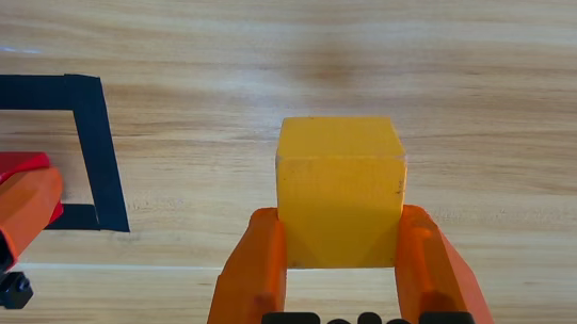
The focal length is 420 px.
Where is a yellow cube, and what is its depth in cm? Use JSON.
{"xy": [339, 163], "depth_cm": 12.6}
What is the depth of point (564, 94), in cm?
24.0
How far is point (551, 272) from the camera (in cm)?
29.9
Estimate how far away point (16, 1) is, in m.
0.215
